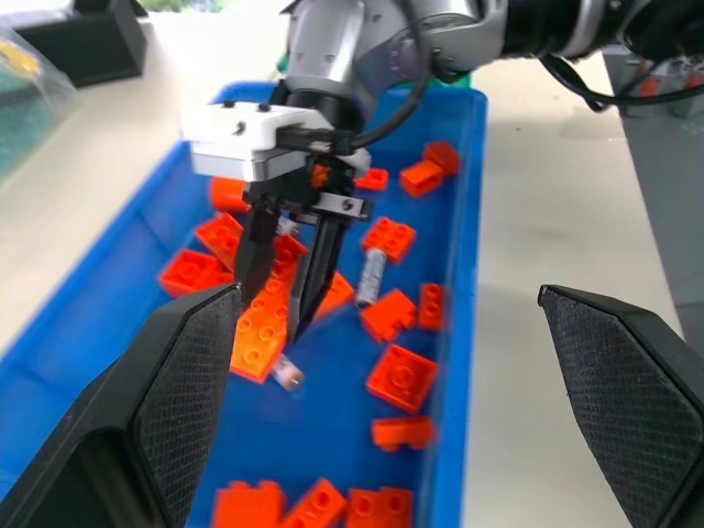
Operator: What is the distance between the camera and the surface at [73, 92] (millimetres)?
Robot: 551 mm
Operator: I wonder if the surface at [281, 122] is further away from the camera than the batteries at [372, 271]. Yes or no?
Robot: no
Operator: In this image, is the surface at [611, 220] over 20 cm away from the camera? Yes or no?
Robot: yes
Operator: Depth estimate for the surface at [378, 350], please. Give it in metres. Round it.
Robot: 0.26 m
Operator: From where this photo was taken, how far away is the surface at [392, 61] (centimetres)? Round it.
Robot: 24 cm
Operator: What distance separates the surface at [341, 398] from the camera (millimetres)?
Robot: 243 mm
